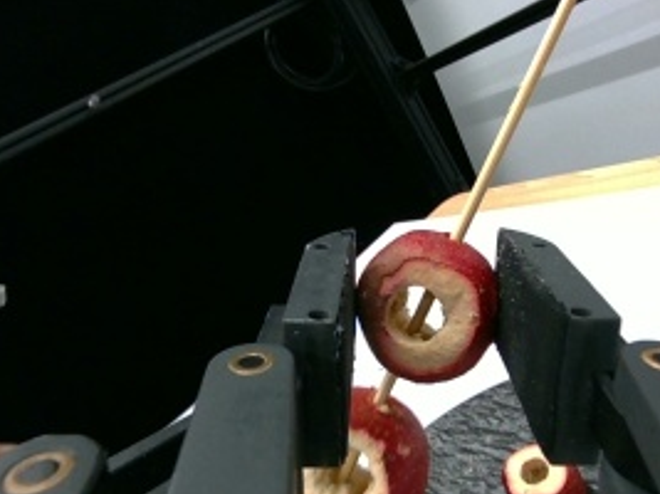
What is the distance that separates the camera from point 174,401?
1.341m

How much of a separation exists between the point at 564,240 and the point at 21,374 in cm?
118.3

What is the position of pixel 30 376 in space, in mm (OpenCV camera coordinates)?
(-630, 275, 1202)

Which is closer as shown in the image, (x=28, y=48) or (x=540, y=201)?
(x=540, y=201)

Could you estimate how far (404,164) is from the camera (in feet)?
5.356

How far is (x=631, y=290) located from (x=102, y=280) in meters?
1.195

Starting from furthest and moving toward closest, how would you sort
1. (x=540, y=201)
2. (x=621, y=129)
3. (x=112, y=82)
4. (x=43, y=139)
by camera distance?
(x=621, y=129), (x=112, y=82), (x=43, y=139), (x=540, y=201)

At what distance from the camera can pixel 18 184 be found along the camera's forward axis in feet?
3.901

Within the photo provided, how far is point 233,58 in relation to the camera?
1.425 metres

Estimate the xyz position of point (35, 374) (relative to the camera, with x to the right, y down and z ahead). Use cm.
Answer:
(-62.2, 27.1, 120.7)

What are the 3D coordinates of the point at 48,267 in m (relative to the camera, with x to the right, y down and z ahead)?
(-0.605, 0.045, 1.221)

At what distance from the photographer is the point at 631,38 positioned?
1.262m

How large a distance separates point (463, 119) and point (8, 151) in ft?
4.149

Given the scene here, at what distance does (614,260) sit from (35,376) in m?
1.221

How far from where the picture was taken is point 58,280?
4.033ft

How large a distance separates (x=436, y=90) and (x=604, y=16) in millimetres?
487

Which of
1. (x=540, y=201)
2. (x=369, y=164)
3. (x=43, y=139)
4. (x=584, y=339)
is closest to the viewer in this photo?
(x=584, y=339)

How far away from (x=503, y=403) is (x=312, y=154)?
1.335m

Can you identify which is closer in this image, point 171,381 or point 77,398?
point 77,398

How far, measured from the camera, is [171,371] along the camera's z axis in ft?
4.396

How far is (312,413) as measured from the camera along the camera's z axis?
0.076 meters

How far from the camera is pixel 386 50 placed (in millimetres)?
1478
